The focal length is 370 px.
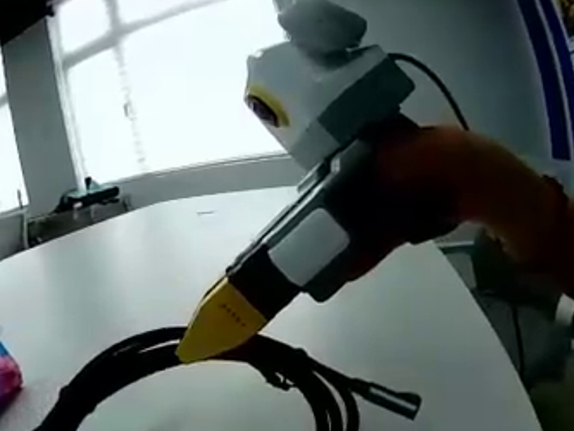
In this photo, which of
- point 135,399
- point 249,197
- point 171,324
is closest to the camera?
point 135,399

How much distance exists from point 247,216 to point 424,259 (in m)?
0.546

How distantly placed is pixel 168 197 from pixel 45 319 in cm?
197.1

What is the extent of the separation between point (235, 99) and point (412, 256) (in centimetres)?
189.1

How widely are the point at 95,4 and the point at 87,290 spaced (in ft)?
8.935

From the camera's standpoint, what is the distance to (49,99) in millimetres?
2297

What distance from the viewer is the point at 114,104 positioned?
2300 mm

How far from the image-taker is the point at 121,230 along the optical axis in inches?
39.32

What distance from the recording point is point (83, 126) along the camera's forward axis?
236.9 cm

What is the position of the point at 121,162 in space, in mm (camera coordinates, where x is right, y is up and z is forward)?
(-1116, 410, 2355)

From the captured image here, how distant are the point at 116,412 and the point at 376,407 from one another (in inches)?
6.45

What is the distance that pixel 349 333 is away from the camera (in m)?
0.278

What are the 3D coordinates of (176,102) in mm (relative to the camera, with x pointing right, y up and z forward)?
(-657, 757, 2220)

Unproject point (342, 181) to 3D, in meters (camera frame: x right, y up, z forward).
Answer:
(0.024, 0.015, 0.154)

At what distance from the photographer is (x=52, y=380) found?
0.223m

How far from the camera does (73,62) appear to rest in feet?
7.569

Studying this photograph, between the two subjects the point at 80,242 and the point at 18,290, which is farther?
the point at 80,242

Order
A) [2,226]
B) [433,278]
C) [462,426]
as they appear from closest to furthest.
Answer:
[462,426] → [433,278] → [2,226]

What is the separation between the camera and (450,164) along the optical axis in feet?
0.542

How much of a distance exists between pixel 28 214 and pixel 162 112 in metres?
1.448

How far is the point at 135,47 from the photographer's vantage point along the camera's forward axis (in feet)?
7.251

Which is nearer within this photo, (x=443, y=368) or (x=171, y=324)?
(x=443, y=368)

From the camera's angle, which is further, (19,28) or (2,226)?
(19,28)
